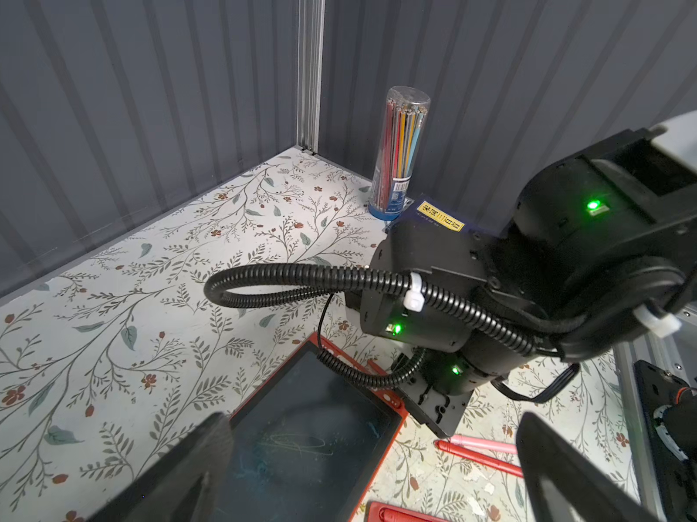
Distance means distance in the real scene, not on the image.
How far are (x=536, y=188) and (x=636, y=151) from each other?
46 mm

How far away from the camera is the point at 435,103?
0.56m

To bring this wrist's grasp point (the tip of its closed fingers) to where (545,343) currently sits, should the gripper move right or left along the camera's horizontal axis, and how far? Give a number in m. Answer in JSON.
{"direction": "right", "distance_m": 0.090}

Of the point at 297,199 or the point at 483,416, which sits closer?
the point at 483,416

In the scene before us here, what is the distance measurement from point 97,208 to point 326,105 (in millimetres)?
472

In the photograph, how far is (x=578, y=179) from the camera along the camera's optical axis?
0.14 meters

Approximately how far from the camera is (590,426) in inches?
13.17

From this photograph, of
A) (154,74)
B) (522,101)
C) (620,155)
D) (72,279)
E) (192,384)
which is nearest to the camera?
(620,155)

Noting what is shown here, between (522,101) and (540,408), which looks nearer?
(540,408)

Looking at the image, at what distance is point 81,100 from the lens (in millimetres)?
365

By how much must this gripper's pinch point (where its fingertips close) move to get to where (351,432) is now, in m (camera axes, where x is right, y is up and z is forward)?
(-0.004, -0.115, 0.207)

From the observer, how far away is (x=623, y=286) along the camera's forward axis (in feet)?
0.35

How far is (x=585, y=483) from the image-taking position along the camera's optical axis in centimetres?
6.2

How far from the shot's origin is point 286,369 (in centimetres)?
33.9

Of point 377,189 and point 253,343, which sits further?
point 377,189

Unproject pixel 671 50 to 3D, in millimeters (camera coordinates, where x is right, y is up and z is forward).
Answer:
(441, 270, 363)

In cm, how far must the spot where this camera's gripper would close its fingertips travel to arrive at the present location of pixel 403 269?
6.8

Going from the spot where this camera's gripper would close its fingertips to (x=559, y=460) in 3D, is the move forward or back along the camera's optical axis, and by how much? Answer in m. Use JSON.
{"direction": "back", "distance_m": 0.025}

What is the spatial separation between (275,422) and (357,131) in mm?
580

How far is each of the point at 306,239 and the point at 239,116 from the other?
0.27 metres

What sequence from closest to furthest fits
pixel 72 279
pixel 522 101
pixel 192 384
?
1. pixel 192 384
2. pixel 72 279
3. pixel 522 101

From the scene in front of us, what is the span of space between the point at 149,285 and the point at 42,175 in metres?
0.16

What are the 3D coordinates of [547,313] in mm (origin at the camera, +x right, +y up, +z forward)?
(97, -24, 134)

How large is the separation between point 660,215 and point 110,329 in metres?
0.47

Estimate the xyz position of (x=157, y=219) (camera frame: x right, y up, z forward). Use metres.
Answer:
(-0.295, 0.062, 0.483)

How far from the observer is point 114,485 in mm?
259

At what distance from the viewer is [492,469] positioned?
0.965 feet
